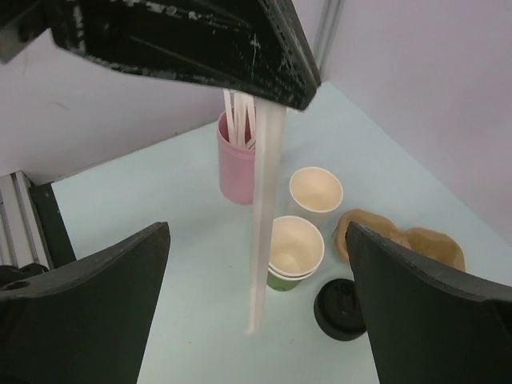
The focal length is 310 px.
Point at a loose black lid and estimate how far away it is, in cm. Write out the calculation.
Pixel: (342, 308)
Edge pixels: (330, 281), (344, 340)
Size in pixels = √((344 - 330)² + (340 - 281)²) = 61 px
Real size ≈ 8.9 cm
Distance = focal length × real size / size in pixels = 310 × 8.9 / 61 = 45.2 cm
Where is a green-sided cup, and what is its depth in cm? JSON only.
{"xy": [294, 249], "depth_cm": 50.4}
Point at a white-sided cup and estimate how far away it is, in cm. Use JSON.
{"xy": [315, 192], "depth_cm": 56.7}
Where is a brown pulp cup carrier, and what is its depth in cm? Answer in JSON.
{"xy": [400, 235], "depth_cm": 53.0}
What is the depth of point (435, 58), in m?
0.576
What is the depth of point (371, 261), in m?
0.117
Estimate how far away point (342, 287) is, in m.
0.486
